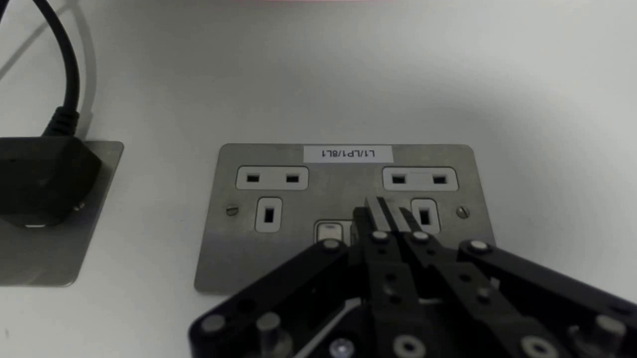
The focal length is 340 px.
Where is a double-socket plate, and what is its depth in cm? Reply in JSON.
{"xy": [343, 191], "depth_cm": 18.5}
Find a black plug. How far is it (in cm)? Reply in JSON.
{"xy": [45, 181], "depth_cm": 16.6}
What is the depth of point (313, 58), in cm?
23.7
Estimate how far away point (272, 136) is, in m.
0.205
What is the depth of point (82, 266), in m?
0.171
